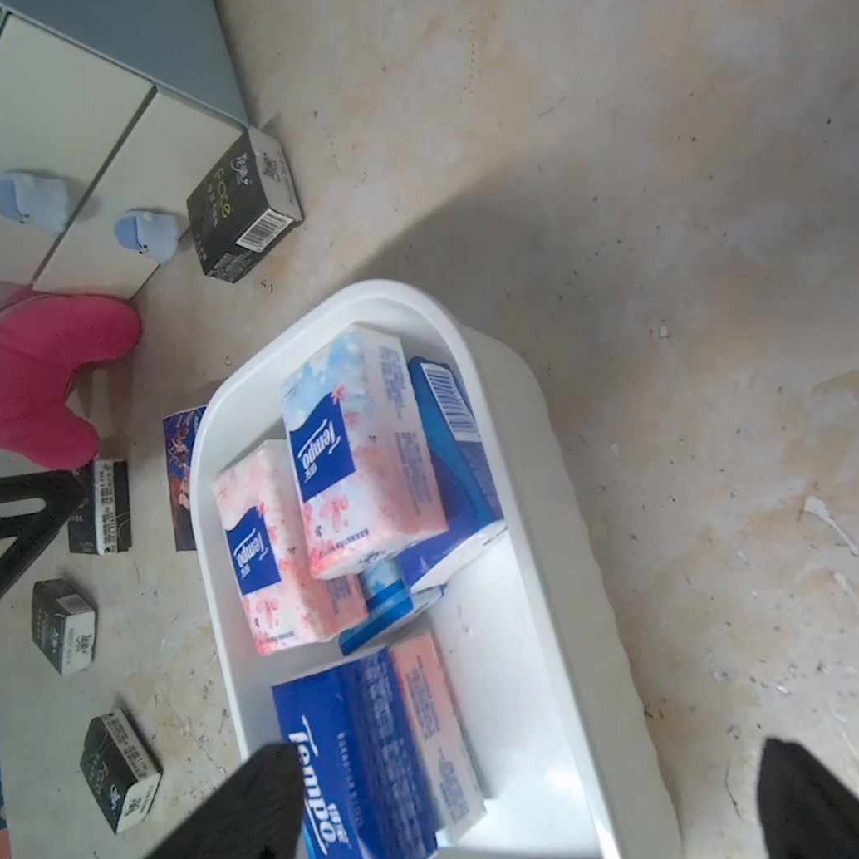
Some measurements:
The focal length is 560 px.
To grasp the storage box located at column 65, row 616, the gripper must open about 5.1 cm.
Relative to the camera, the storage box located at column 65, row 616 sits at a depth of 42.6 cm.
